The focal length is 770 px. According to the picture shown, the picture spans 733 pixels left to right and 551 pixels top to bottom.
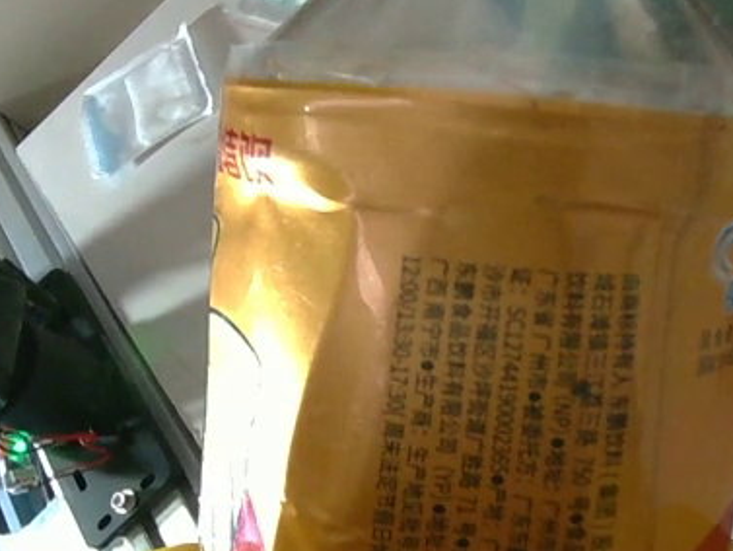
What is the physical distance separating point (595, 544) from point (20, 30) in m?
0.705

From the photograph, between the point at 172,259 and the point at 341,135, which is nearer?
the point at 341,135

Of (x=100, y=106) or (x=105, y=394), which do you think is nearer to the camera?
(x=105, y=394)

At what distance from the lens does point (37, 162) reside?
0.627 metres

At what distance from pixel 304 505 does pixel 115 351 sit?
47.5 cm

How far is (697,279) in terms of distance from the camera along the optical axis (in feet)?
0.190

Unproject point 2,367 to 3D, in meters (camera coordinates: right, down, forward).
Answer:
(-0.182, 0.046, 0.398)

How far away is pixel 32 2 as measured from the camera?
0.649 meters

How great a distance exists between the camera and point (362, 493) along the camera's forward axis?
61 millimetres

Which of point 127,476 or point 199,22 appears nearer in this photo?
point 127,476

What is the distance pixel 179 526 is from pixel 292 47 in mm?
414

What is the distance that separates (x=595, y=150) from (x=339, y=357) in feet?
0.083

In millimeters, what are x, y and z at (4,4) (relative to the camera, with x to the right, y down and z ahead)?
(-286, -215, 639)

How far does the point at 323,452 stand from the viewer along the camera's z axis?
0.062 metres

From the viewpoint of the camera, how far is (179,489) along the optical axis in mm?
447

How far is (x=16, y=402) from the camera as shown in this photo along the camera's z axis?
427mm

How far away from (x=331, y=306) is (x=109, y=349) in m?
0.476

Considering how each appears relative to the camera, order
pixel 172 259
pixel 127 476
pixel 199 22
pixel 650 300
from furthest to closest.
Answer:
pixel 199 22 → pixel 172 259 → pixel 127 476 → pixel 650 300

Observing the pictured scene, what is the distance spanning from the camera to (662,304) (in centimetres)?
5.7

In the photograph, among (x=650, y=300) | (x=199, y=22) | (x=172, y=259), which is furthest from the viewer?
(x=199, y=22)

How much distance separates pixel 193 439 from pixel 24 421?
0.304 ft

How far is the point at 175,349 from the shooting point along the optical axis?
1.604ft

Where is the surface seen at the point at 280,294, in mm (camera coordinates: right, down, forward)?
(-7, 2, 65)
